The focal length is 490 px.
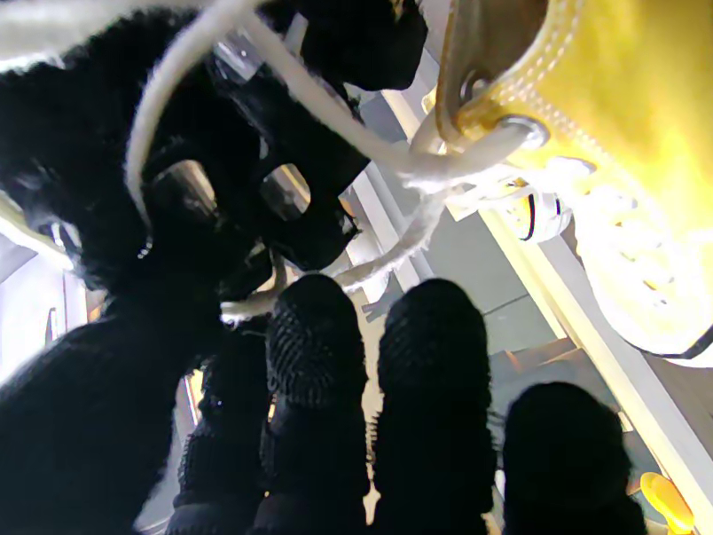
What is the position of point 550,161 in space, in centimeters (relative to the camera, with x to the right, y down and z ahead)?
(4.2, -2.3, 11.1)

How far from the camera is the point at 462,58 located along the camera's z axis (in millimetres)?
108

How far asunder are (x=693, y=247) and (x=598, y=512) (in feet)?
0.220

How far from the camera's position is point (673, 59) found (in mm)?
86

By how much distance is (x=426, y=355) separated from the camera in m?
0.098

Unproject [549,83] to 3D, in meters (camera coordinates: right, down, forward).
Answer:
(0.036, -0.034, 0.096)

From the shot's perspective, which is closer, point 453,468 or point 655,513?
point 453,468

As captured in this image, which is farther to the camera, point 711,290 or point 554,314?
point 554,314

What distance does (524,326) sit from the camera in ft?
1.797

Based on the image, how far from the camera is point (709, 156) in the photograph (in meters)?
0.099

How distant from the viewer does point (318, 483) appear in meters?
0.099

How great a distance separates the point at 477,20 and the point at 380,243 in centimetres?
56.2

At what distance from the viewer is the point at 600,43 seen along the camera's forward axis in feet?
0.284

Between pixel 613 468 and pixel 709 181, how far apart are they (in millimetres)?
60

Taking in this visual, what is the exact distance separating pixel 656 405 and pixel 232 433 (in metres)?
0.433

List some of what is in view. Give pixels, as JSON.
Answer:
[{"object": "lace", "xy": [36, 42]}]

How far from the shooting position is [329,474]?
100 millimetres

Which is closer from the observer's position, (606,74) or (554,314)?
(606,74)
